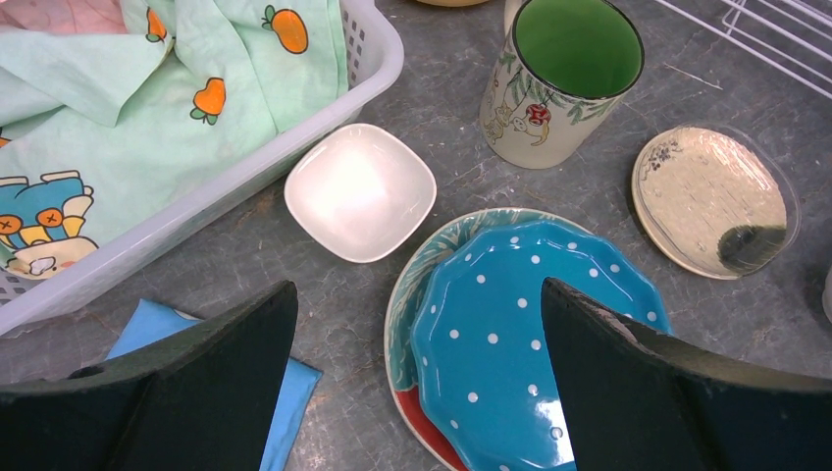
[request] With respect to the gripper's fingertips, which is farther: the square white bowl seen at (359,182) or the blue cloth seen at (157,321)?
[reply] blue cloth
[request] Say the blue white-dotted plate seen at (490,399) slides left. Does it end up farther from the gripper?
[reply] No
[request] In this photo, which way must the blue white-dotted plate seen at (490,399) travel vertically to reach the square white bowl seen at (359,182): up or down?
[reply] up
